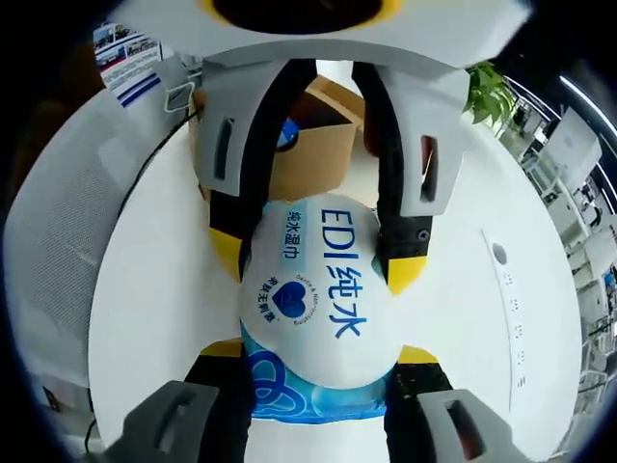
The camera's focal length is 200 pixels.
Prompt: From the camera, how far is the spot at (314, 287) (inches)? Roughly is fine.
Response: The camera is 3 inches from the spot at (314, 287).

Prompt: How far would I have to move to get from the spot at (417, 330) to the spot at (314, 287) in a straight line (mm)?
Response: The distance is about 146 millimetres.

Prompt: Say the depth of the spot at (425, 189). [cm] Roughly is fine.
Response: 7 centimetres from the camera.

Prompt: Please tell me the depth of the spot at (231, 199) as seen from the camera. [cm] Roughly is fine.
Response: It's about 8 centimetres away.

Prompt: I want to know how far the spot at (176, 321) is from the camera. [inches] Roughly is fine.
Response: 6 inches or so.

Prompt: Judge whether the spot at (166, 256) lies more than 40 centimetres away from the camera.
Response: No

